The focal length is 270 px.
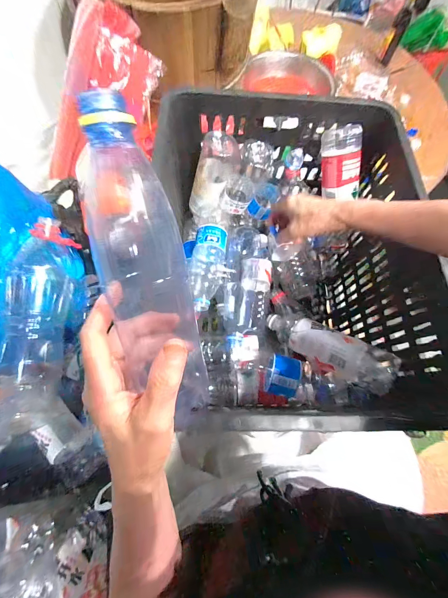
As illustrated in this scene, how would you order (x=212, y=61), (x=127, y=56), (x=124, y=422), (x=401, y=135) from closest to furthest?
(x=124, y=422) → (x=401, y=135) → (x=127, y=56) → (x=212, y=61)

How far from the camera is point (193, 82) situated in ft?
2.355

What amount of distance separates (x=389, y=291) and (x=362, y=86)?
3.814ft

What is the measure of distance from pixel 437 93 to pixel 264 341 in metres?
1.484

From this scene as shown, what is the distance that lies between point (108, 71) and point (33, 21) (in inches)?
30.72

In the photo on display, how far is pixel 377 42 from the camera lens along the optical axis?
48.02 inches

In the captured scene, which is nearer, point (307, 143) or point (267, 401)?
point (267, 401)

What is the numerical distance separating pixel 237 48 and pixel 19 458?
3.617 feet

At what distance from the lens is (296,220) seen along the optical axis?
40.6 centimetres

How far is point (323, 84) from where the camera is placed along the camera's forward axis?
93.0 centimetres

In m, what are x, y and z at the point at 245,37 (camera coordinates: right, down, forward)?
(0.056, -0.666, 0.685)

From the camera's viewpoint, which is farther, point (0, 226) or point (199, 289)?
point (199, 289)

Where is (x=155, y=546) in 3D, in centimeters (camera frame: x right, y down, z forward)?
(-6.8, 24.5, 26.6)

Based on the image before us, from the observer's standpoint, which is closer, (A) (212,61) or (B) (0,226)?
(B) (0,226)

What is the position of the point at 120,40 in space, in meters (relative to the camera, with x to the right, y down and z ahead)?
(-0.220, -0.550, 0.572)

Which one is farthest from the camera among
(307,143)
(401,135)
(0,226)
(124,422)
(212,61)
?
(212,61)

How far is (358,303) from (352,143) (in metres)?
0.278

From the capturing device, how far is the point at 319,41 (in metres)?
1.135

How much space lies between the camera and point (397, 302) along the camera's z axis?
1.344 ft

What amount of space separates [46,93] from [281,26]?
1.000m

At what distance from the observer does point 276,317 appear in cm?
51.4

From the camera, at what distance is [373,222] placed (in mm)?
333

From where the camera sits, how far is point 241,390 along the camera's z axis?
465mm
